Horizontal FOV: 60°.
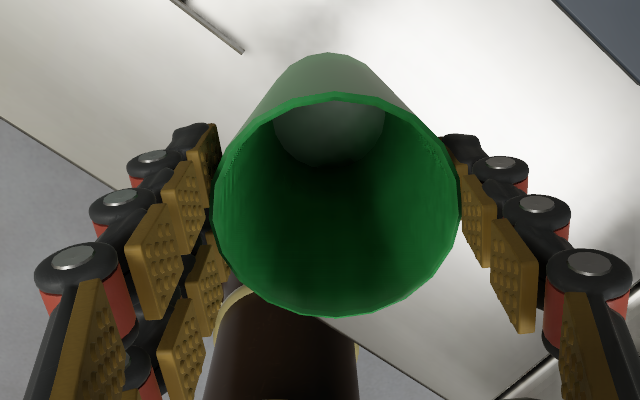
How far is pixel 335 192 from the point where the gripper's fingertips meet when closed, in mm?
74

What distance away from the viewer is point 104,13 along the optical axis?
343mm

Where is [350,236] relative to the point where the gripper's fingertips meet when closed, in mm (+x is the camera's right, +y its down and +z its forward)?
(8, 15, 43)

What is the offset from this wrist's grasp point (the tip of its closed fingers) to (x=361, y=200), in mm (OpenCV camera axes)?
(13, 1, 62)

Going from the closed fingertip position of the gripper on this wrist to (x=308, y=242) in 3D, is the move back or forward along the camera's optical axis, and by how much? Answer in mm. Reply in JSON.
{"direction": "forward", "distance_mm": 40}

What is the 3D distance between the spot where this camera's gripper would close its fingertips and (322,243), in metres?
0.044

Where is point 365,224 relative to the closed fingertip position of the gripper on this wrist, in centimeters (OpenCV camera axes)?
(1.4, 1.0, 4.6)

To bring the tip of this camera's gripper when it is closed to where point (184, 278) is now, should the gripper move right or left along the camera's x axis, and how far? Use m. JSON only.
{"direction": "left", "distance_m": 0.039}

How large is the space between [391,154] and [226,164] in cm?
9.7

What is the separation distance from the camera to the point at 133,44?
0.351m

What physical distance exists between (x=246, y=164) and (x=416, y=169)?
0.200 ft

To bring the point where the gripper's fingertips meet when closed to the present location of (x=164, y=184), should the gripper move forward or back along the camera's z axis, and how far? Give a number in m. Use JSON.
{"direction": "back", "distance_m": 0.034}

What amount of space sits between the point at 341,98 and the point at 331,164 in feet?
0.375

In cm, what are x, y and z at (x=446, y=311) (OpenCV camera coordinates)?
(10.1, 8.9, 44.4)

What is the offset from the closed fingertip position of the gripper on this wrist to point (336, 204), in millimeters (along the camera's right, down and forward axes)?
(3, 3, 65)

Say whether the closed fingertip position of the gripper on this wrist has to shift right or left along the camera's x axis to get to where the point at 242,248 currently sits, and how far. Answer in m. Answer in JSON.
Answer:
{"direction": "left", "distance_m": 0.029}

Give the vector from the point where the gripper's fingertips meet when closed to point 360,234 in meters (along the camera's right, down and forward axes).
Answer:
(0.011, 0.014, 0.043)

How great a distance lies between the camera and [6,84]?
1.184ft

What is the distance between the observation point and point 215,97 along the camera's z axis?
36.6 cm

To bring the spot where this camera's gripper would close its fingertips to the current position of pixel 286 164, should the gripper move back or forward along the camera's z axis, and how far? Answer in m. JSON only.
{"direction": "forward", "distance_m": 0.079}
